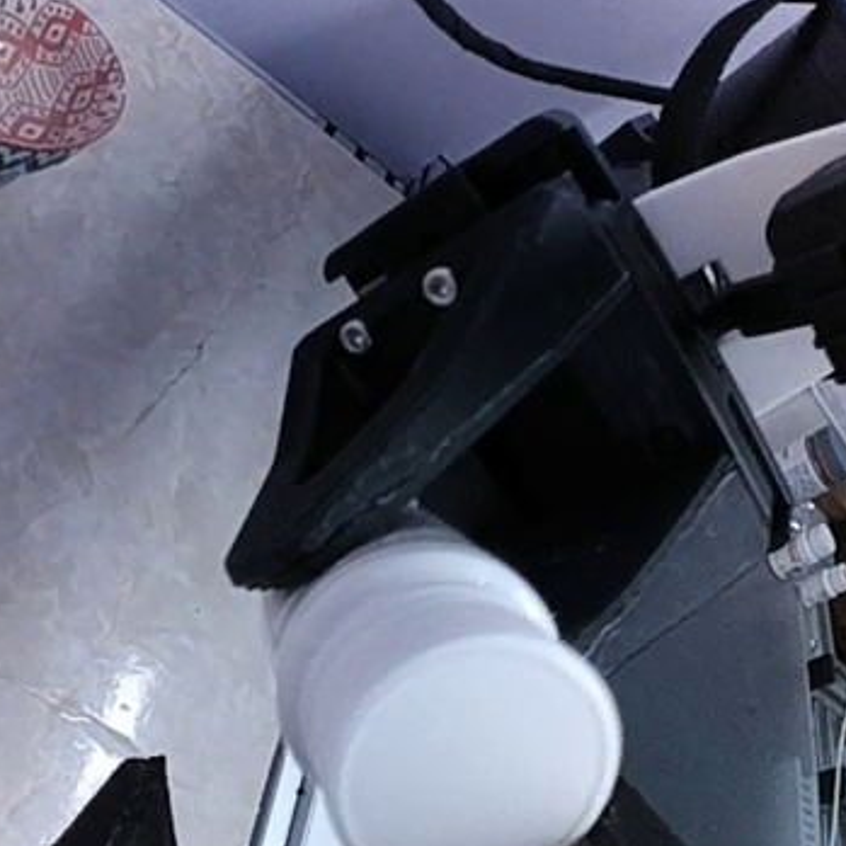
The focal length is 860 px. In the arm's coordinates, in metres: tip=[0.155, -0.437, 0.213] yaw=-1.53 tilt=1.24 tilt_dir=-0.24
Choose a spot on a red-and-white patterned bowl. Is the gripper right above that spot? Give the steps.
Red-and-white patterned bowl: pixel (1, 71)
Going straight down, the gripper lands at: (363, 793)
Gap right in the picture ≈ -0.074 m
Gap up in the picture ≈ 0.340 m
Picture right, in the arm's axes = (cos(yaw), sin(yaw)) = (cos(-1.53), sin(-1.53)) = (0.041, -0.999)
Picture up, in the arm's axes = (-sin(yaw), cos(yaw)) = (0.999, 0.041)
Move = gap right · picture right + gap up · picture up = -0.074 · (0.041, -0.999) + 0.340 · (0.999, 0.041) = (0.337, 0.088) m
Target = tip + move = (0.155, -0.437) + (0.337, 0.088) = (0.492, -0.349) m
Length of the move = √(0.337² + 0.088²) = 0.348 m
Lined up (within 0.02 m)? 0.348 ≥ 0.02, so no
